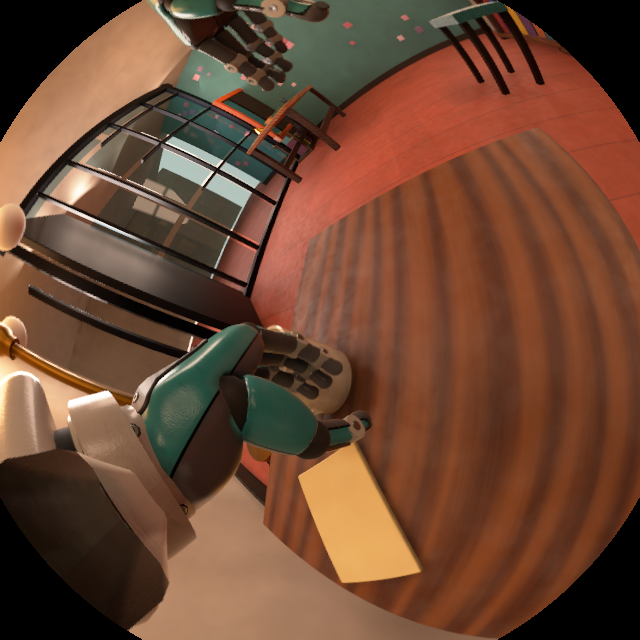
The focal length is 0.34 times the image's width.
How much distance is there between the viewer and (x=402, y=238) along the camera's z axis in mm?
277

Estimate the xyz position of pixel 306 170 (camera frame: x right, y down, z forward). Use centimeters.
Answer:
(-18.2, -201.0, 249.1)

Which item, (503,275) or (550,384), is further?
(503,275)

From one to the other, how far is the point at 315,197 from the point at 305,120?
38.05 inches

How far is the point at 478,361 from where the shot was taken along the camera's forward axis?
0.159 metres

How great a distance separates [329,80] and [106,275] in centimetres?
441.3

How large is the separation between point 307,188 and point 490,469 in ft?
8.388

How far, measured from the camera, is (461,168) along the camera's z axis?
0.221 meters

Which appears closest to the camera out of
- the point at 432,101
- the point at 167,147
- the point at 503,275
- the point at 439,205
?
the point at 503,275

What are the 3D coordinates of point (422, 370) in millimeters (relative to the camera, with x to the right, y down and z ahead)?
(103, 51, 201)

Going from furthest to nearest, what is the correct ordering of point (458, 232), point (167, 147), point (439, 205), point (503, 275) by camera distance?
point (167, 147), point (439, 205), point (458, 232), point (503, 275)

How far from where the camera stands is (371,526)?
0.510 ft

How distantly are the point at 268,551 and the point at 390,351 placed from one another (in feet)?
2.694

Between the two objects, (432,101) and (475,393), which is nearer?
(475,393)

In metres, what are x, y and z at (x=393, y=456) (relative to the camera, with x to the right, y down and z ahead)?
(0.075, 0.139, 0.187)

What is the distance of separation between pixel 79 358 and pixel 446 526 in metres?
6.872

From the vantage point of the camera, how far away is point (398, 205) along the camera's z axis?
30.3 centimetres

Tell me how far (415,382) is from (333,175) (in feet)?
6.773

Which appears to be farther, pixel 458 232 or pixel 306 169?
pixel 306 169

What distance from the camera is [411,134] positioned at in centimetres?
105.7

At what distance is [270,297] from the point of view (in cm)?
175.2

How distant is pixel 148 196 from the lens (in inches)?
60.11

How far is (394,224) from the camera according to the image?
0.976 feet
